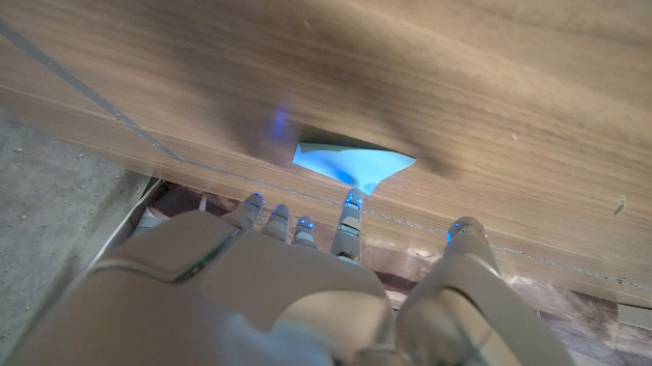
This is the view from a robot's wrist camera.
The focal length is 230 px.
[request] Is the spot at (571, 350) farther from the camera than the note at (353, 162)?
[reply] Yes
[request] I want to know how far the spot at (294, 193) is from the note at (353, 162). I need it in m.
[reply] 0.180
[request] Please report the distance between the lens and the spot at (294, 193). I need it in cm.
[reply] 32.9
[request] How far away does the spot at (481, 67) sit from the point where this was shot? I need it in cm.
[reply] 7.7
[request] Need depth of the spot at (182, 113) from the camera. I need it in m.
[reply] 0.172
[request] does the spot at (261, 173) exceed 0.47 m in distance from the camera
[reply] No
